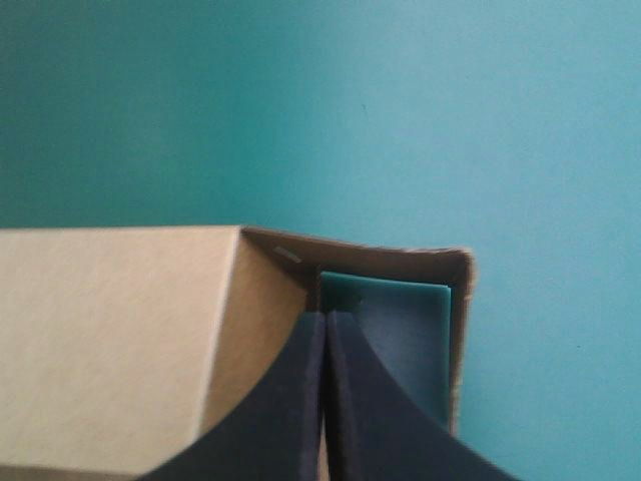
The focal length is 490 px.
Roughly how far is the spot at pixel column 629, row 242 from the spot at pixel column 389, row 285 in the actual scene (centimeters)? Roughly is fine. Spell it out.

Eighteen centimetres.

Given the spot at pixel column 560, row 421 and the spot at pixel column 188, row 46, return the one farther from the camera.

The spot at pixel column 188, row 46.

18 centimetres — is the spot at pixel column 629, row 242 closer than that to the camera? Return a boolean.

False

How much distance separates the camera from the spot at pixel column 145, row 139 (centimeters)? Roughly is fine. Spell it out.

Forty-eight centimetres.

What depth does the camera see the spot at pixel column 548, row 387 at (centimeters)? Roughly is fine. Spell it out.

Thirty-five centimetres.

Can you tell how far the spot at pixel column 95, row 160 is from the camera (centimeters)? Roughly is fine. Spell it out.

Forty-eight centimetres.

